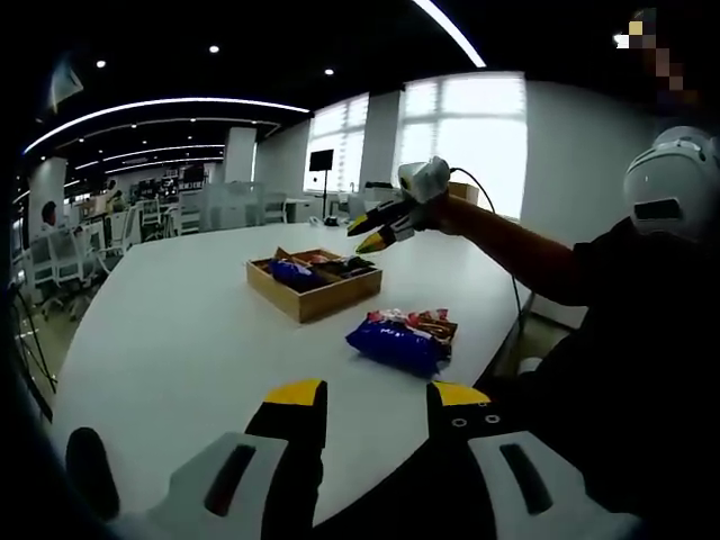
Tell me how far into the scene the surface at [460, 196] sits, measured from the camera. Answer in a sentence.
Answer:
It's about 1.717 m away.
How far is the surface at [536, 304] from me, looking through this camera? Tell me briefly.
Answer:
Somewhere near 2.000 m.
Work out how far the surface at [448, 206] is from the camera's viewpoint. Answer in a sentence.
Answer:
The surface at [448, 206] sits about 0.376 m away.
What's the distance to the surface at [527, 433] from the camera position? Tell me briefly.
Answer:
Close to 0.054 m.
